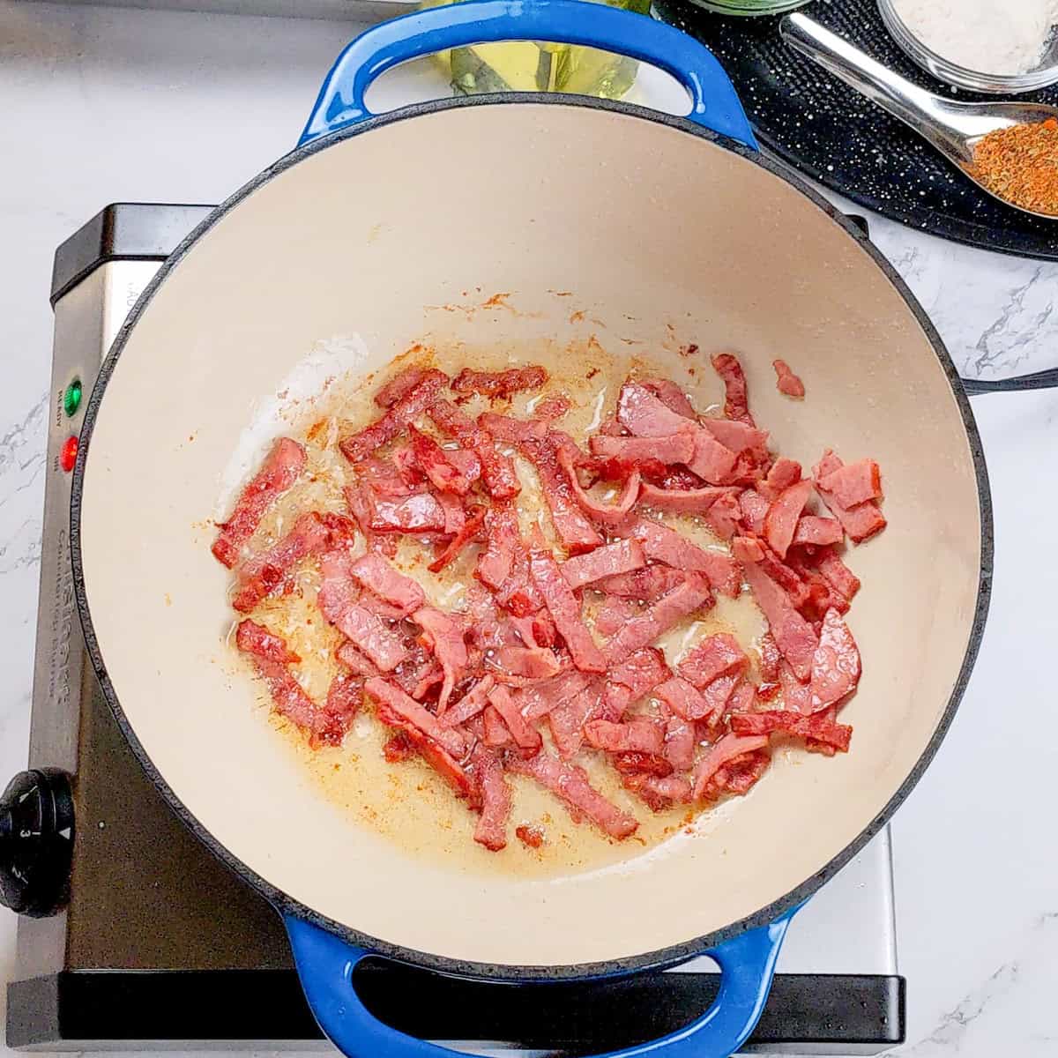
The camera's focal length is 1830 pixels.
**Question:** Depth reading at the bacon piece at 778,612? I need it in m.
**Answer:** The camera is separated from the bacon piece at 778,612 by 0.597m.

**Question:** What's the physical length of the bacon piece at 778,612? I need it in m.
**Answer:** A ruler laid along the bacon piece at 778,612 would read about 0.050m.

